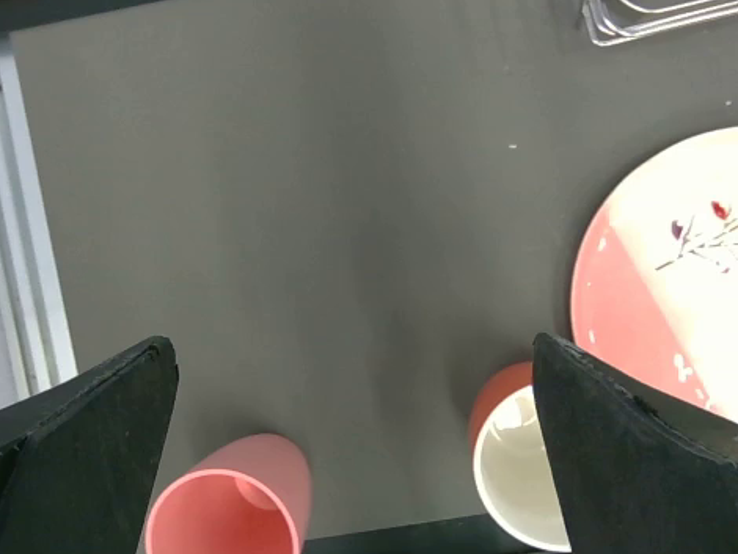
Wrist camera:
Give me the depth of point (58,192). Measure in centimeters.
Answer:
41.2 cm
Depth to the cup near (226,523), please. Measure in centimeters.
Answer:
36.4 cm
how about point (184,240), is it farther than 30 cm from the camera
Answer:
yes
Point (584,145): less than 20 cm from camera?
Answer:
no
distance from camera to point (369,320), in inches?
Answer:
15.6 in
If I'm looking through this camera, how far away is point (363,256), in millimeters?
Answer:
395 mm
